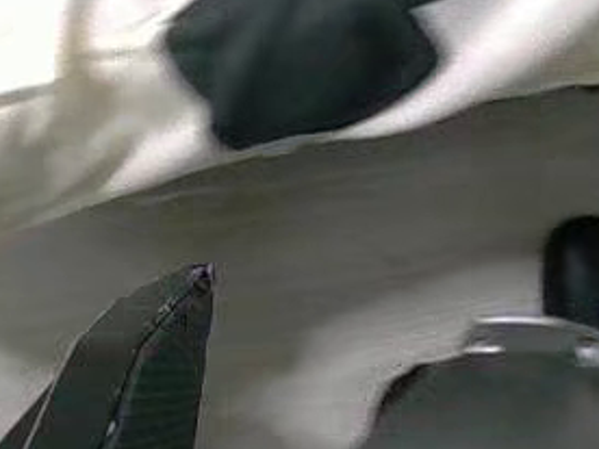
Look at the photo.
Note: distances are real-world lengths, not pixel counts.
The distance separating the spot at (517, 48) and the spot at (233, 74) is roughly 78 millimeters.
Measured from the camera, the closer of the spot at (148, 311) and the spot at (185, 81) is the spot at (148, 311).
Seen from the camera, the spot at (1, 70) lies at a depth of 259 millimeters.
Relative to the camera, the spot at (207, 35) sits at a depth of 241 millimeters.
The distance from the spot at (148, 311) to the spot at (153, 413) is 13 millimeters.
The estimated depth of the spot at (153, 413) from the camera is 90 millimeters.
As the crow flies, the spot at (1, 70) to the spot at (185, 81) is 52 millimeters.
